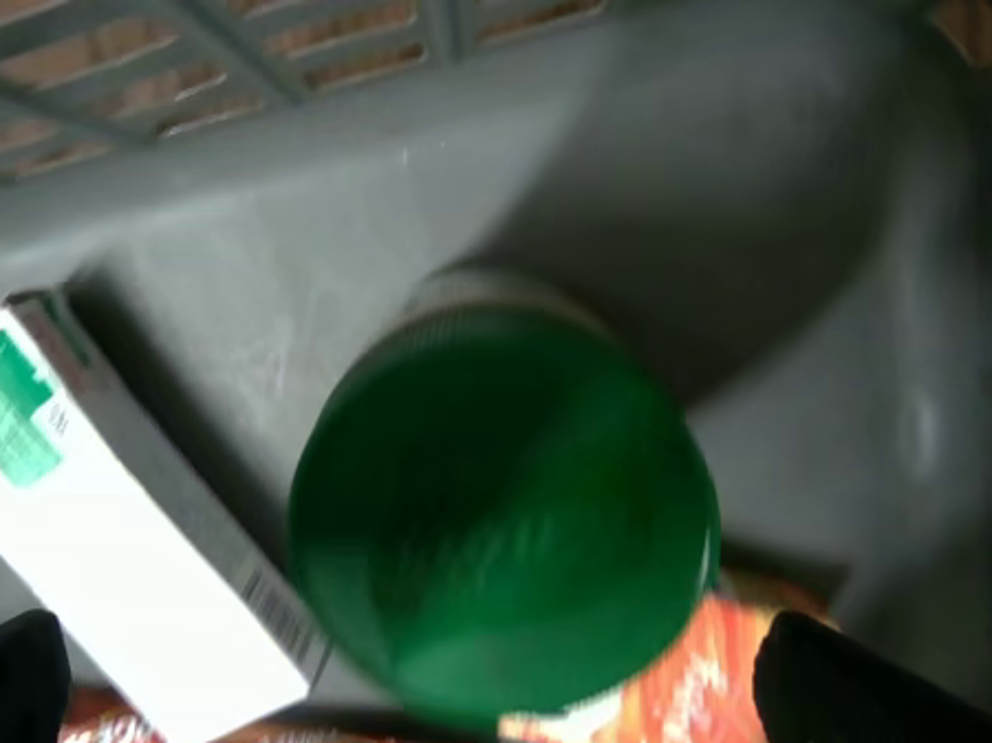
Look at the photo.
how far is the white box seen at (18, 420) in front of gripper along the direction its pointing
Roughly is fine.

Approx. 0.08 m.

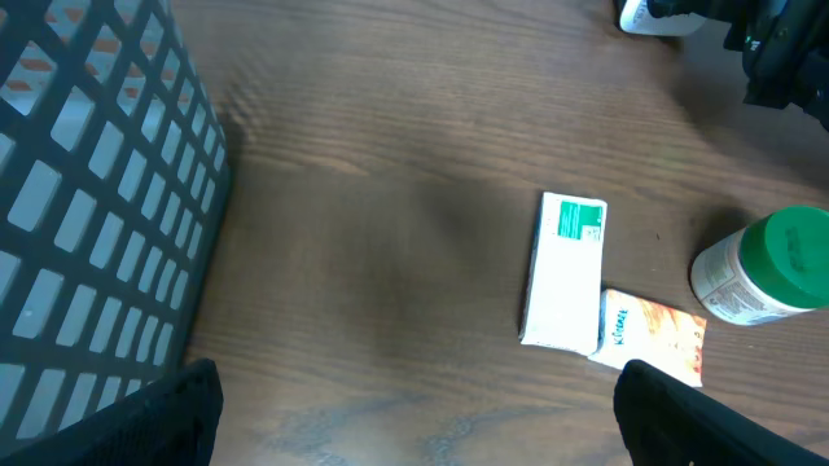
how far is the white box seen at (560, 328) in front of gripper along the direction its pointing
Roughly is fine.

Approx. 0.17 m.

